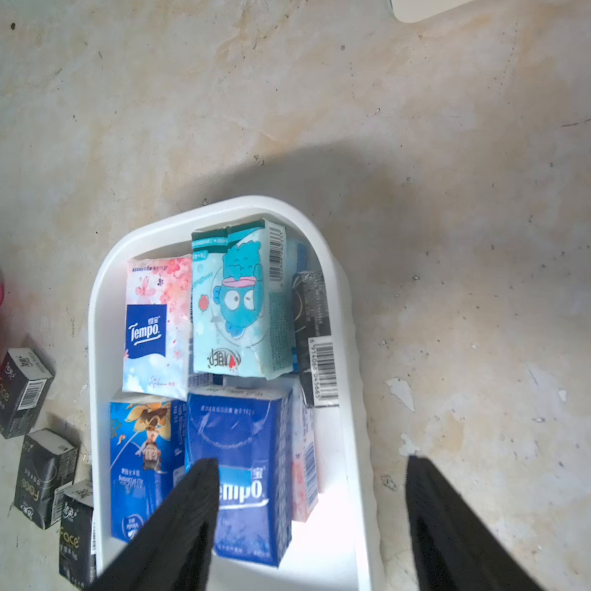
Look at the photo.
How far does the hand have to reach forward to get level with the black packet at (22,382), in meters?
0.166 m
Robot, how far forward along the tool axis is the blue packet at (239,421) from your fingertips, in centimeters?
5.4 cm
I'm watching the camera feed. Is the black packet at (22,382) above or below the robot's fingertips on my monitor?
above
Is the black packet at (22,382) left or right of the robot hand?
left
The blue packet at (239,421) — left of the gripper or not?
yes
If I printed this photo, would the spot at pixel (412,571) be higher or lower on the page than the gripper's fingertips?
lower
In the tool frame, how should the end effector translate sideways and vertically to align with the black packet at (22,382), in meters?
0.249 m left / 0.115 m down
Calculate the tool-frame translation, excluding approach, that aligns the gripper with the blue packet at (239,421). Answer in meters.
0.029 m left / 0.038 m down
